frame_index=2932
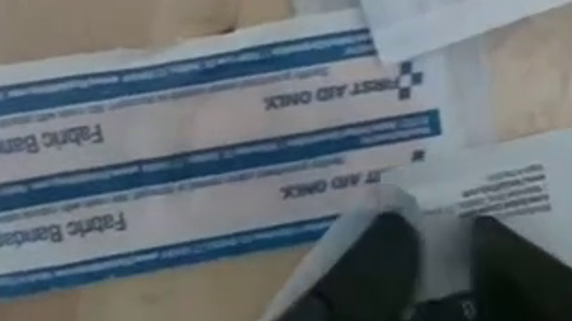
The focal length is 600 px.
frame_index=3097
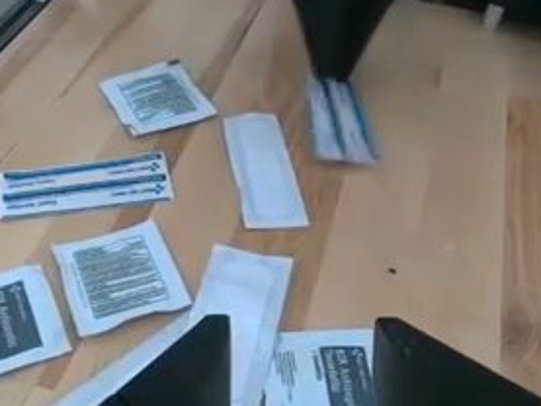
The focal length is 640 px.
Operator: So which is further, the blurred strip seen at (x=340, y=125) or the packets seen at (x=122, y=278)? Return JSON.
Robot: {"estimate": "blurred strip"}
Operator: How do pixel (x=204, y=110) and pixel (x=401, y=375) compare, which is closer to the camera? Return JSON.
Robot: {"estimate": "pixel (x=401, y=375)"}
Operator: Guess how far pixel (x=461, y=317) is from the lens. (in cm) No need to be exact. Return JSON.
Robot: {"estimate_cm": 29}
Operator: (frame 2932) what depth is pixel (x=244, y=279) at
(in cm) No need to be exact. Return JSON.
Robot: {"estimate_cm": 10}
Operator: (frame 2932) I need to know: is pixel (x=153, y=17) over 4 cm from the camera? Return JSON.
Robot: {"estimate": true}
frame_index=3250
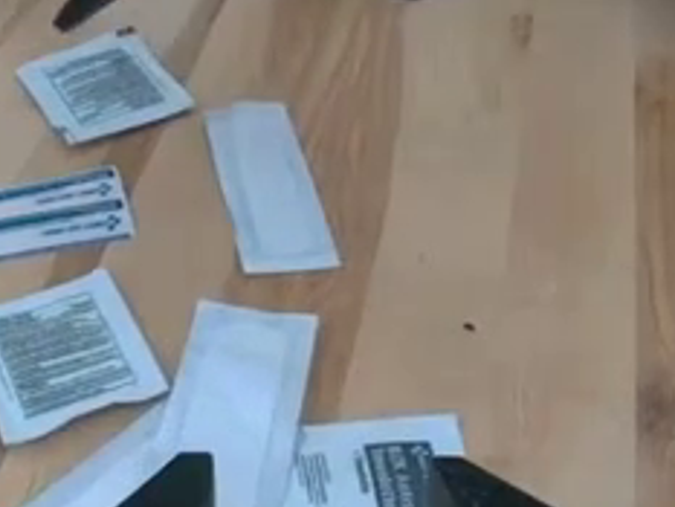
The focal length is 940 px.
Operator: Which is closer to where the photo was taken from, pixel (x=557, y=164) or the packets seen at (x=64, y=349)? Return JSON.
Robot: {"estimate": "packets seen at (x=64, y=349)"}
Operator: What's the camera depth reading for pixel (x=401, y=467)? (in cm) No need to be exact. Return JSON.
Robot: {"estimate_cm": 27}
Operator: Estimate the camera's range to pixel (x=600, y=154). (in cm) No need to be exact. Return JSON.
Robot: {"estimate_cm": 38}
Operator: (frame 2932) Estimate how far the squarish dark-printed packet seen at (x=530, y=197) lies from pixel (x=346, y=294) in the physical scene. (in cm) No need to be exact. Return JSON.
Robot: {"estimate_cm": 4}
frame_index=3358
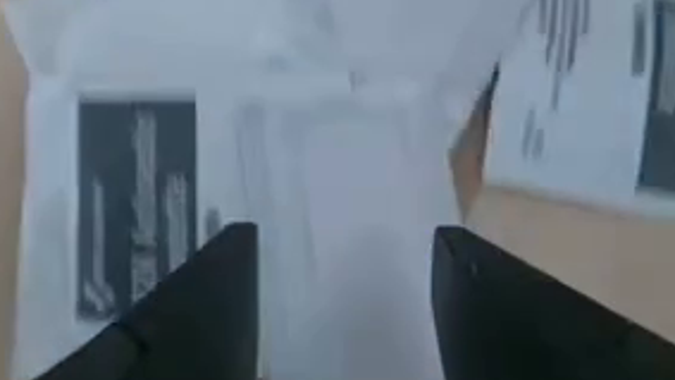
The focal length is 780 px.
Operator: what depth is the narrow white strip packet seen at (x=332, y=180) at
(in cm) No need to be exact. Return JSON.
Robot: {"estimate_cm": 13}
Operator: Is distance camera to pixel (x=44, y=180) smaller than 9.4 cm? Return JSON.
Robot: {"estimate": false}
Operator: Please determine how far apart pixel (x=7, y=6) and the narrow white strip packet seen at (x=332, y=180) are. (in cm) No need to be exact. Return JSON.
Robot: {"estimate_cm": 7}
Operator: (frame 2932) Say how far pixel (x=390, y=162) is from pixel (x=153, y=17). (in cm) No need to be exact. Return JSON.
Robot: {"estimate_cm": 4}
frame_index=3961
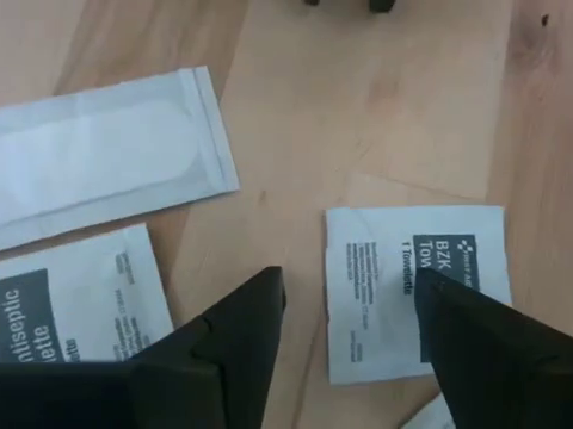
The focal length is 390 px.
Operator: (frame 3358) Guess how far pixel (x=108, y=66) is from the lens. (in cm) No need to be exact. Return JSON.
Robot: {"estimate_cm": 13}
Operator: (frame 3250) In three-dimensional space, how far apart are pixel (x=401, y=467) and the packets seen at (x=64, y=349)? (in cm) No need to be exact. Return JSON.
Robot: {"estimate_cm": 11}
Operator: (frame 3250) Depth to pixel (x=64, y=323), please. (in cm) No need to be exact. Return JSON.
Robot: {"estimate_cm": 29}
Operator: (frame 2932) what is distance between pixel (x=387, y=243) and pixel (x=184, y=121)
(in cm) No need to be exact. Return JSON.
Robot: {"estimate_cm": 4}
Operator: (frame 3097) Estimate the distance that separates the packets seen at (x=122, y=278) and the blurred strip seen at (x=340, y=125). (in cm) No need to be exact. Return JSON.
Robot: {"estimate_cm": 16}
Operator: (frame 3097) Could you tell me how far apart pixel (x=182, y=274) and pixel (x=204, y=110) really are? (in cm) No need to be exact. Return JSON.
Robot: {"estimate_cm": 12}
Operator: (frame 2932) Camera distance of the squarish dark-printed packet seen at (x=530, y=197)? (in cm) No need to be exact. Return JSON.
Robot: {"estimate_cm": 10}
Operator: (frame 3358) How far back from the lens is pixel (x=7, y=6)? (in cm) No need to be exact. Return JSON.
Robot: {"estimate_cm": 13}
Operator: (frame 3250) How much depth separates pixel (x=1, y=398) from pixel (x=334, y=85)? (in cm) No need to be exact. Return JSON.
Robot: {"estimate_cm": 12}
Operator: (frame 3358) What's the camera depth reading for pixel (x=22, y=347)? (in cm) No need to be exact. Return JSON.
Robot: {"estimate_cm": 12}
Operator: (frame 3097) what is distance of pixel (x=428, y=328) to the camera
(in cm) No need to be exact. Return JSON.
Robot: {"estimate_cm": 29}
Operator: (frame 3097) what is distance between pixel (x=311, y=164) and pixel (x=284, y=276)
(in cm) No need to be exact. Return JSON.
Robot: {"estimate_cm": 8}
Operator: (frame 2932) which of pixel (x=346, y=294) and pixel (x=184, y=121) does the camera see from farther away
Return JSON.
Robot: {"estimate": "pixel (x=184, y=121)"}
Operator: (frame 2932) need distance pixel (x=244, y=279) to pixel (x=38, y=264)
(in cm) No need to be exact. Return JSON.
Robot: {"estimate_cm": 3}
